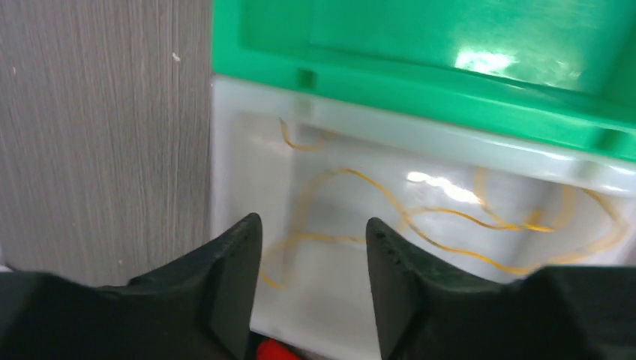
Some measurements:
Distance from the end of the fingers to the white bin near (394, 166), please. In centimetres, please. Number only. -> 6.7
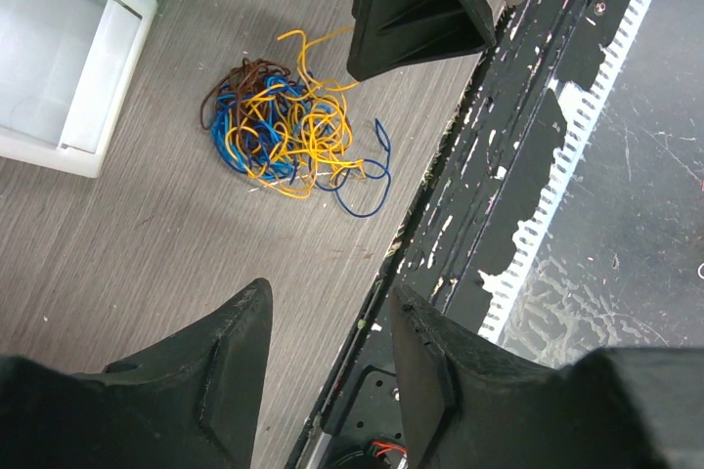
Distance from the end of the fingers to the white bin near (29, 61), please. In centimetres, please. Number only. -> 26.7
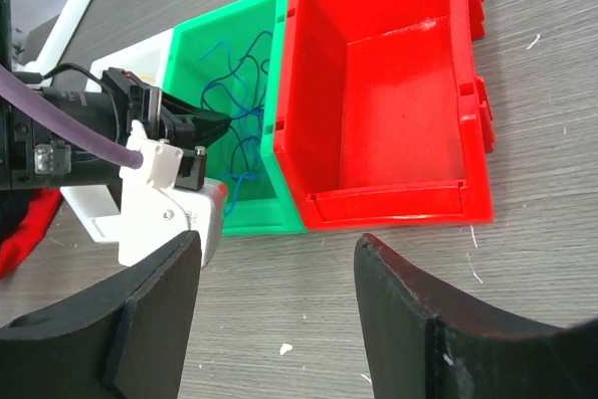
Distance from the end of the fingers to the green bin near (221, 33), please. In centimetres, please. Number only. -> 25.9
